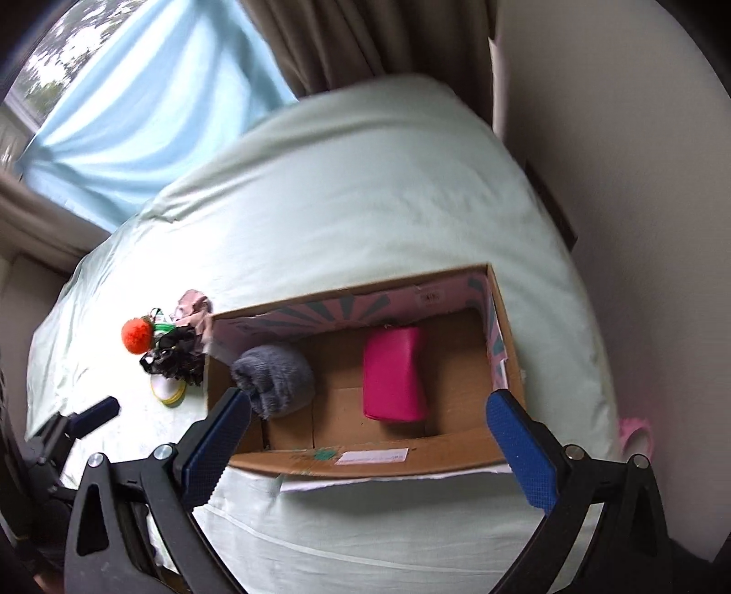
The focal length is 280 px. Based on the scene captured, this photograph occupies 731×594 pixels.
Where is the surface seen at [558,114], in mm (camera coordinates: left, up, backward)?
(-360, 370, -330)

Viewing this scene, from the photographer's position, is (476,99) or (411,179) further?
(476,99)

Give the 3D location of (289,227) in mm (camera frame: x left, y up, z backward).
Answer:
(117, 131, -405)

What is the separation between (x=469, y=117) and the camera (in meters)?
0.376

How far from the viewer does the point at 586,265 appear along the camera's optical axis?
42.2cm

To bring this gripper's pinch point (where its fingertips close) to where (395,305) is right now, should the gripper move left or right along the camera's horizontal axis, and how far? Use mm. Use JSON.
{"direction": "right", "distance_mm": 27}

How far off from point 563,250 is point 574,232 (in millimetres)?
252

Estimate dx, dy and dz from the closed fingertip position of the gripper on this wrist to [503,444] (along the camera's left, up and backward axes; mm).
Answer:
(-52, -14, 40)

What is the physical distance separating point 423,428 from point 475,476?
7.7 centimetres

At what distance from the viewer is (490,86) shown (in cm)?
48.0

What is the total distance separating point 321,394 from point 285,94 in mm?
843

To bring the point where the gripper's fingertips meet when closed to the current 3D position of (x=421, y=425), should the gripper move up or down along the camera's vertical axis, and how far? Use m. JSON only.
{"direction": "down", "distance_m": 0.078}

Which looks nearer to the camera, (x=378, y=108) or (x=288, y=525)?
(x=288, y=525)

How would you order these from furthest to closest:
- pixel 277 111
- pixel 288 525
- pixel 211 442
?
pixel 277 111, pixel 288 525, pixel 211 442

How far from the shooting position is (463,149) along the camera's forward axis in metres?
0.362

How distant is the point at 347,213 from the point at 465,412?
298 mm

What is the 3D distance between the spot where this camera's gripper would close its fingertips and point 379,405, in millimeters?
135

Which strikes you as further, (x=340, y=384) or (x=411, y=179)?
(x=411, y=179)

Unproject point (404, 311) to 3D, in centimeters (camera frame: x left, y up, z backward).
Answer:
(-3.8, 0.1, -27.4)

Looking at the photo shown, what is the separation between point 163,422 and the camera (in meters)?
0.366

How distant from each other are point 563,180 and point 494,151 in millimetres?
208

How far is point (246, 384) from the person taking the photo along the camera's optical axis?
27.3 centimetres

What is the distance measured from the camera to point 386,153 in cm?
39.7

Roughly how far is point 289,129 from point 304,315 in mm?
420

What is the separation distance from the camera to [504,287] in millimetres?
286

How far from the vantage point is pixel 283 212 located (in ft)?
1.375

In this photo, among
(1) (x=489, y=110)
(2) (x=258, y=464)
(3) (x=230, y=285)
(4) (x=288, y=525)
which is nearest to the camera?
(2) (x=258, y=464)
